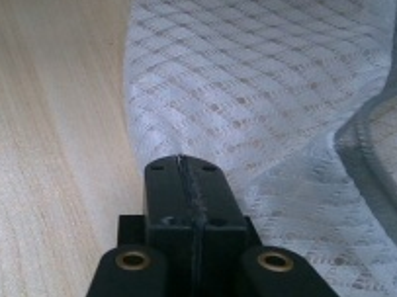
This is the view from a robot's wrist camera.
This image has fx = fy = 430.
Operator: Point (x=329, y=274) and point (x=26, y=12): which one is nearer to the camera?
Robot: point (x=329, y=274)
Operator: Camera distance of point (x=184, y=255)?
Robot: 7.4 cm
Operator: How far off is point (x=73, y=112) from whoever took this picture?
Robot: 12.4 cm
Operator: Work out how far point (x=141, y=278) is from the camera's viewpoint.
Robot: 6.4 cm
Operator: which one closer to camera, point (x=30, y=49) or point (x=284, y=288)?
Robot: point (x=284, y=288)
